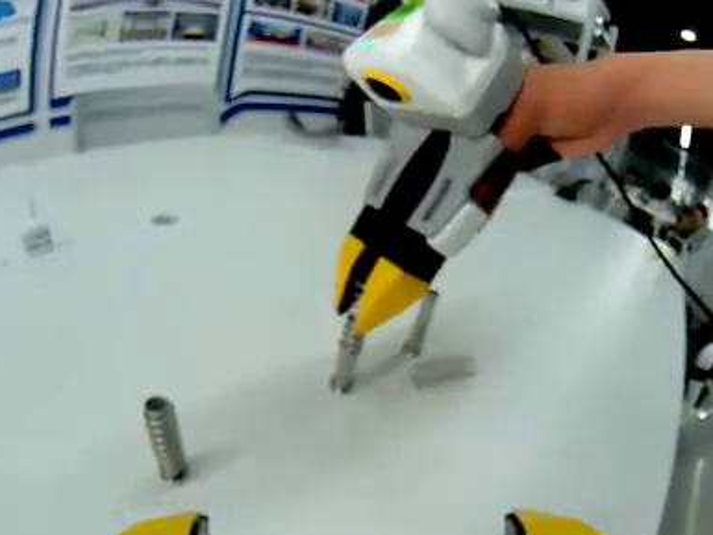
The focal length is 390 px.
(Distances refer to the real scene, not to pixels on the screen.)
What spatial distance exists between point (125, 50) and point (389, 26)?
2081 mm

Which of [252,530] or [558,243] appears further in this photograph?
[558,243]

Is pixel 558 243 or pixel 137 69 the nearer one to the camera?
pixel 558 243

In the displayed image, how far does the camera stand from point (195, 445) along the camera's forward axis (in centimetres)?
19.6

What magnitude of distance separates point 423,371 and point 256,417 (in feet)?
0.42

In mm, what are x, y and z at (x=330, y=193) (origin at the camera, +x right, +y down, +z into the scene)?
(-44, -128, 668)

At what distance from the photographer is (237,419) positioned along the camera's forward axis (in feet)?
0.72

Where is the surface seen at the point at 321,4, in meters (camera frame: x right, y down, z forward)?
(-0.214, -1.733, 2.141)

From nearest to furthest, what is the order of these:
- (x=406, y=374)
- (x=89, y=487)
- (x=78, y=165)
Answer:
1. (x=89, y=487)
2. (x=406, y=374)
3. (x=78, y=165)

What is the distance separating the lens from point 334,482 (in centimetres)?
19.4

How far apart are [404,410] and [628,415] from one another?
235mm

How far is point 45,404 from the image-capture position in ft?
0.61

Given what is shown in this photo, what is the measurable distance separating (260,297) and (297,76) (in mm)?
2393

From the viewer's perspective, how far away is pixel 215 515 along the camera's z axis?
16.0cm

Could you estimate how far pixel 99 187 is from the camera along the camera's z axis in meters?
0.55

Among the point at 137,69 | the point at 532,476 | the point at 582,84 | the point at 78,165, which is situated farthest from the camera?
the point at 137,69

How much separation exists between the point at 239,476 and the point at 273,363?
0.320 ft

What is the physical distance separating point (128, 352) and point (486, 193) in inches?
10.19

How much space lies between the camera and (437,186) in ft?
0.67

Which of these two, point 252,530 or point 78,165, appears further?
point 78,165

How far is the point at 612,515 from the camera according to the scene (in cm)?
18.9

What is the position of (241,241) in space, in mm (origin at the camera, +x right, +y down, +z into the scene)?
(-131, -32, 440)

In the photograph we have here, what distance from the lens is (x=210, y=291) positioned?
339 mm
